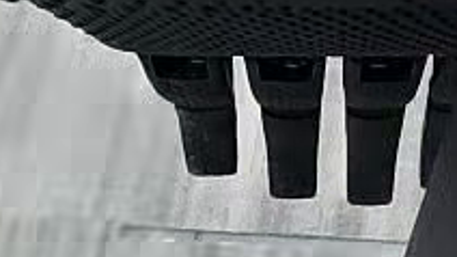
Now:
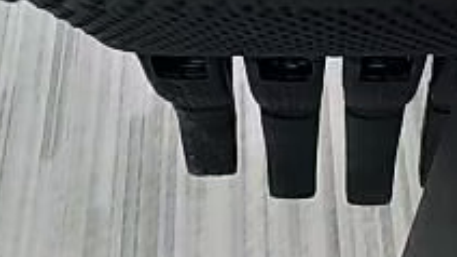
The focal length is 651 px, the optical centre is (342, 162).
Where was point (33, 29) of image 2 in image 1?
out of view
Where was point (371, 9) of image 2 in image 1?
on the gripper
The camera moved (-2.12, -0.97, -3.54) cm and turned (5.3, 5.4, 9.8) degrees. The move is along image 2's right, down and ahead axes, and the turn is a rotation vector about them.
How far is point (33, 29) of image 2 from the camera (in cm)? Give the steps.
In image 1: out of view, so can't triangulate
Depth ≈ 77.0 cm
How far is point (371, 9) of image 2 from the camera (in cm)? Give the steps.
In image 1: it moves with the camera, so can't triangulate
Depth ≈ 7.0 cm
